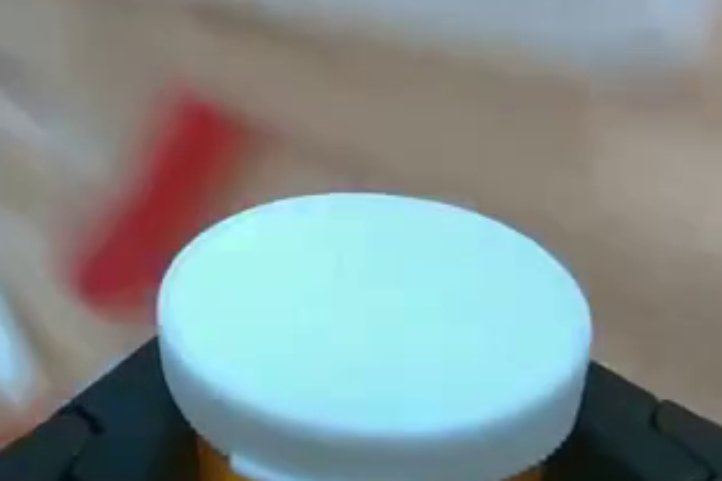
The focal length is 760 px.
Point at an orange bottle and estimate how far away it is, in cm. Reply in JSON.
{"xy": [367, 389], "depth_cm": 6.8}
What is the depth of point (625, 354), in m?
0.26
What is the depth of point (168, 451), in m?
0.07
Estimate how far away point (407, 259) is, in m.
0.08
